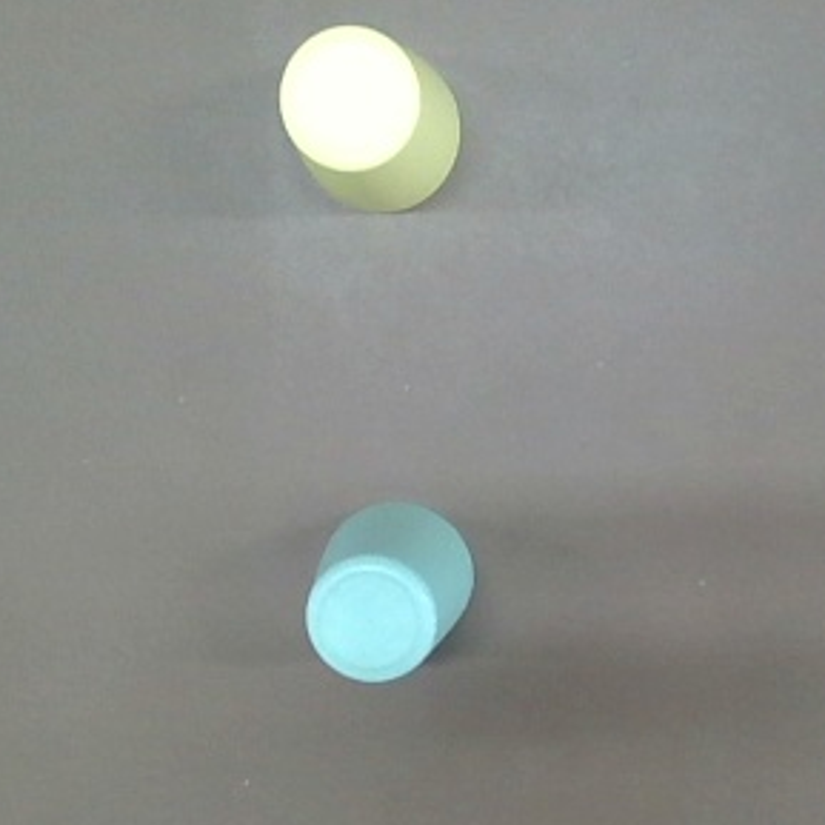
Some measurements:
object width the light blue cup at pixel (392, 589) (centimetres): 6.4
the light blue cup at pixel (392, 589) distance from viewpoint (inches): 18.5
